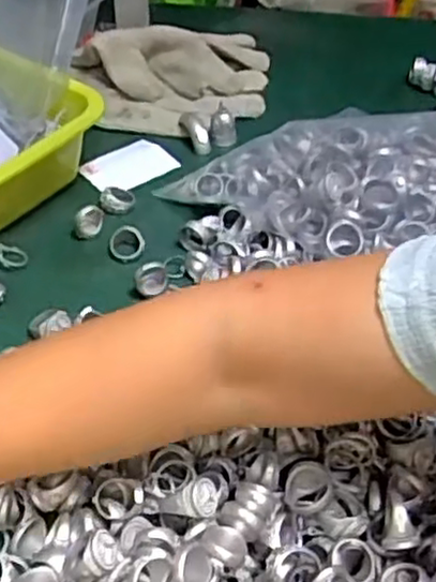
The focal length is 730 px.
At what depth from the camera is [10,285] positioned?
521 mm

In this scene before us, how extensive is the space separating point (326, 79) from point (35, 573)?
554mm

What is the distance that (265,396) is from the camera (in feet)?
1.082

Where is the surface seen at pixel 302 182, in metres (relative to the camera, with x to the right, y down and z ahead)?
(0.062, -0.080, 0.540)

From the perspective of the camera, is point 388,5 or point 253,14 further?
point 388,5

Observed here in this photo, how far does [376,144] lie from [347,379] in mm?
300

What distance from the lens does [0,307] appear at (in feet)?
1.651

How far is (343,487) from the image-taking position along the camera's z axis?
1.254 feet

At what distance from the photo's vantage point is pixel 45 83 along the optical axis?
58.8 cm

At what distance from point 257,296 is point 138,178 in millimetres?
338

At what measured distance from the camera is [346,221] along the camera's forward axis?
0.489 m

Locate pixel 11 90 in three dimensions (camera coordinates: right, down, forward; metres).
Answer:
(-0.174, -0.168, 0.621)

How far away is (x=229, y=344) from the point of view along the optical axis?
319 millimetres

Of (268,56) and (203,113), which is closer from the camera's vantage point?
(203,113)

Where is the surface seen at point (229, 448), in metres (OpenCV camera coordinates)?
(0.007, 0.088, 0.405)

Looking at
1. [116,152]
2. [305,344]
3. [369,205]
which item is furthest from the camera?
[116,152]

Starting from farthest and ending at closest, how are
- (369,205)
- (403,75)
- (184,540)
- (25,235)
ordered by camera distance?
(403,75)
(25,235)
(369,205)
(184,540)

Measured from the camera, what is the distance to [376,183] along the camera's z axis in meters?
0.513

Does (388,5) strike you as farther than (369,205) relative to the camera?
Yes

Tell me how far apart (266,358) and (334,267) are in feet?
0.173

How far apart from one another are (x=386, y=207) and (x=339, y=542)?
0.240m

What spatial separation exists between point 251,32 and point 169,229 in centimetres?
31.9

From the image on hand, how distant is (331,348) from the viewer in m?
0.303
